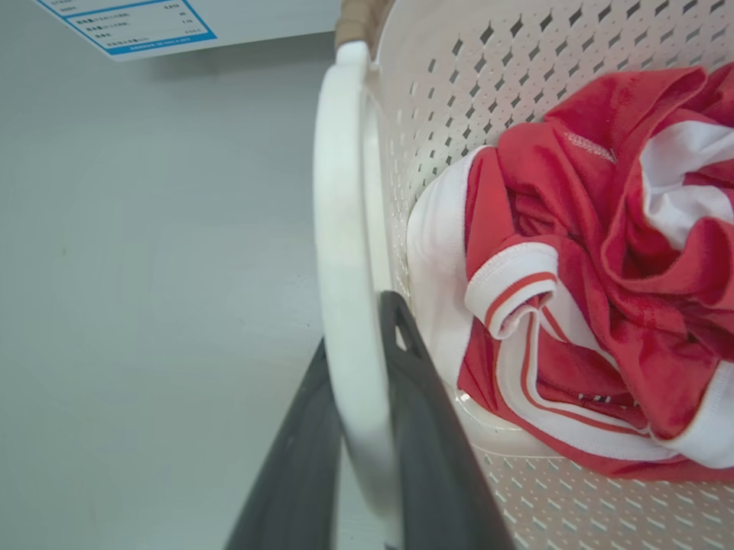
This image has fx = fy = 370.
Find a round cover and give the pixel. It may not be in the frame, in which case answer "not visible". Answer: not visible
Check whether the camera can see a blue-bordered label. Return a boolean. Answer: true
